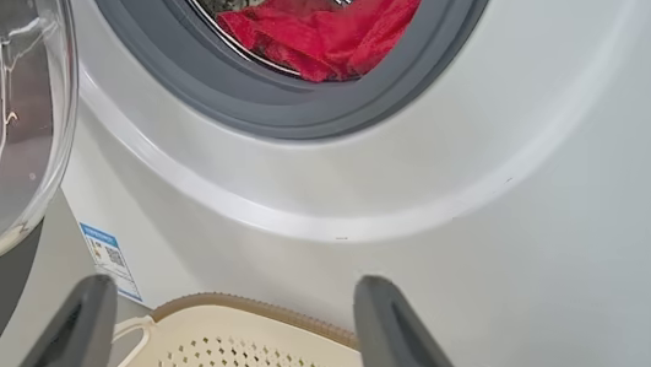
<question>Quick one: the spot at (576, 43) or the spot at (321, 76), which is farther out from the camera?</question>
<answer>The spot at (321, 76).</answer>
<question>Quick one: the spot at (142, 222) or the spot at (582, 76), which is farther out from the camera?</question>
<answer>The spot at (142, 222).</answer>
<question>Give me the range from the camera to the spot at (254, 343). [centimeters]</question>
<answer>56.3 centimetres.</answer>
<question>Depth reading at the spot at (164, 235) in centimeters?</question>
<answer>59.5 centimetres.</answer>
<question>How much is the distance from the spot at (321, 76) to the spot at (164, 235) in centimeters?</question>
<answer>22.8 centimetres.</answer>
